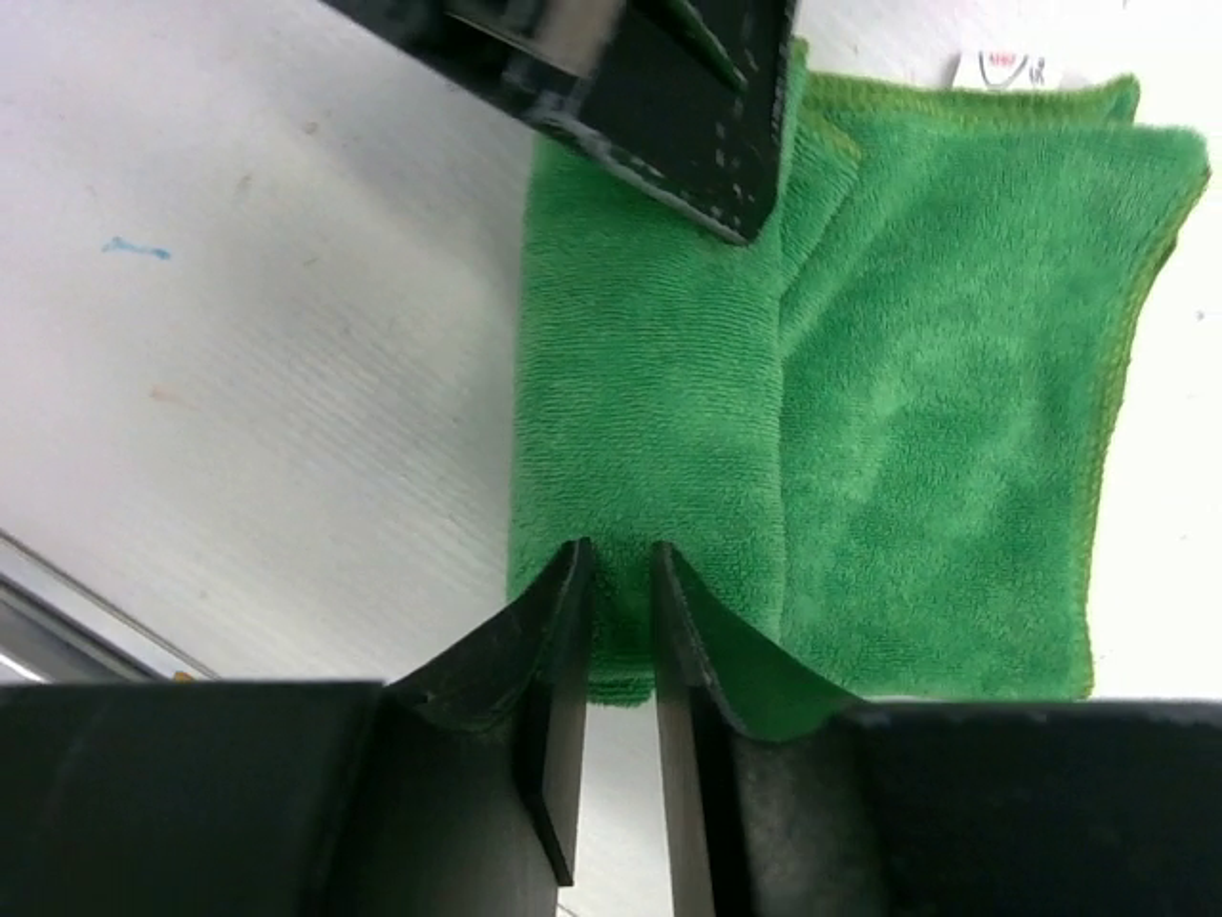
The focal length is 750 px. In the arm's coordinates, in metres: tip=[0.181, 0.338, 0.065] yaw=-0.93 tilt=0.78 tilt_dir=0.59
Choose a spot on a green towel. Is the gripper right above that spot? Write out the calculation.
Green towel: pixel (860, 405)
Going straight down, the gripper lands at: (618, 558)
Gap right in the image ≈ 0.061 m
Gap up in the image ≈ 0.030 m
Image right, in the arm's axes = (cos(yaw), sin(yaw)) = (cos(-0.93), sin(-0.93)) = (0.598, -0.802)
Image up, in the arm's axes = (-sin(yaw), cos(yaw)) = (0.802, 0.598)
Move = gap right × image right + gap up × image up = 0.061 × (0.598, -0.802) + 0.030 × (0.802, 0.598) = (0.061, -0.031) m
New position = tip + move = (0.181, 0.338) + (0.061, -0.031) = (0.242, 0.307) m
Distance to move = √(0.061² + (-0.031)²) = 0.068 m
Lined up (within 0.02 m)? 0.068 ≥ 0.02, so no
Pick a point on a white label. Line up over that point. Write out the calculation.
White label: pixel (995, 71)
Going straight down, the gripper lands at: (618, 558)
Gap right in the image ≈ 0.099 m
Gap up in the image ≈ 0.117 m
Image right, in the arm's axes = (cos(yaw), sin(yaw)) = (cos(-0.93), sin(-0.93)) = (0.598, -0.802)
Image up, in the arm's axes = (-sin(yaw), cos(yaw)) = (0.802, 0.598)
Move = gap right × image right + gap up × image up = 0.099 × (0.598, -0.802) + 0.117 × (0.802, 0.598) = (0.153, -0.009) m
New position = tip + move = (0.181, 0.338) + (0.153, -0.009) = (0.334, 0.329) m
Distance to move = √(0.153² + (-0.009)²) = 0.153 m
Lined up before the move (within 0.02 m)? 0.153 ≥ 0.02, so no
